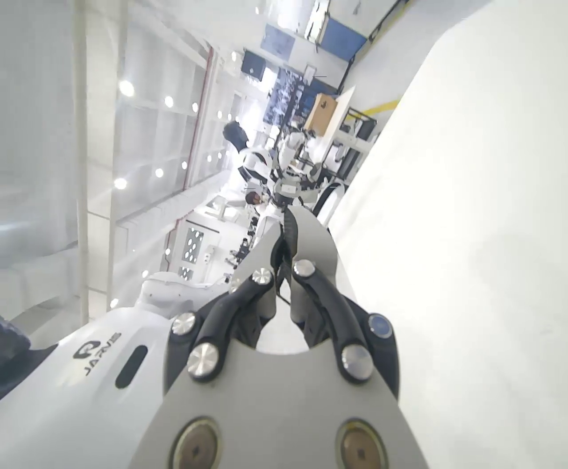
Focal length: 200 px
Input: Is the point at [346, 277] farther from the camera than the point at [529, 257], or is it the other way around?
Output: the point at [346, 277]
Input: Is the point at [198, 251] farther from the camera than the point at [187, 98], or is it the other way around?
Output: the point at [198, 251]
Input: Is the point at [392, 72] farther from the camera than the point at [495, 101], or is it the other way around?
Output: the point at [392, 72]
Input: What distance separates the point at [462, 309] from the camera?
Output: 22.8 cm or so.
